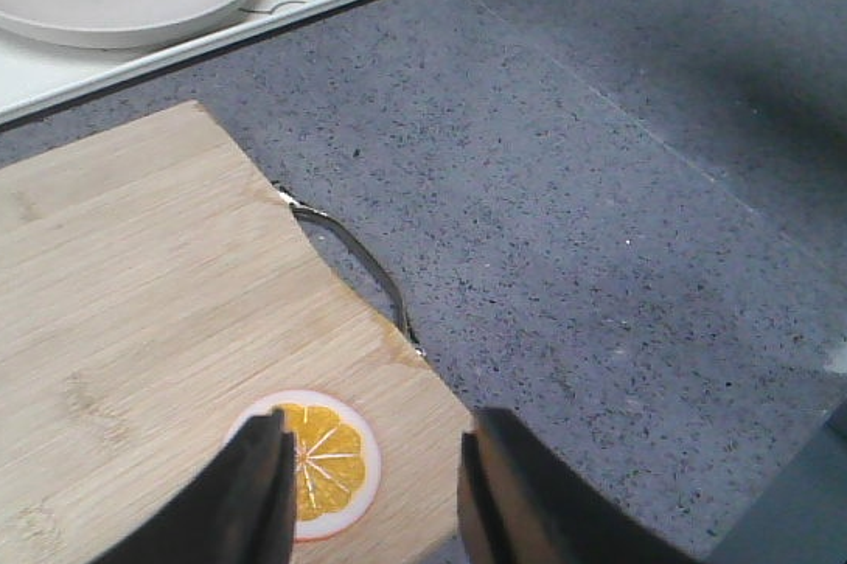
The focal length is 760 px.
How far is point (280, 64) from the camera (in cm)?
43.5
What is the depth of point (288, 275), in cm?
32.9
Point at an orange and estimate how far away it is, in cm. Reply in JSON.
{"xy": [338, 457], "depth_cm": 28.0}
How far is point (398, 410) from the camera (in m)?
0.299
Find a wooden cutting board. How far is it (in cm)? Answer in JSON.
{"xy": [92, 302], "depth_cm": 30.9}
